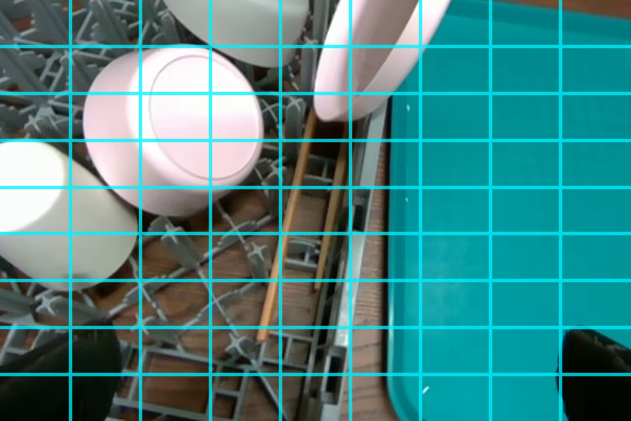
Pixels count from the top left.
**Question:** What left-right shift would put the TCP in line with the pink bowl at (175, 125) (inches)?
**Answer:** 4.0 inches to the left

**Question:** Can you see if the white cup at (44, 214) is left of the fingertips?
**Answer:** Yes

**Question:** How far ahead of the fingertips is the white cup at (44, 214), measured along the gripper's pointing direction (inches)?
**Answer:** 5.4 inches

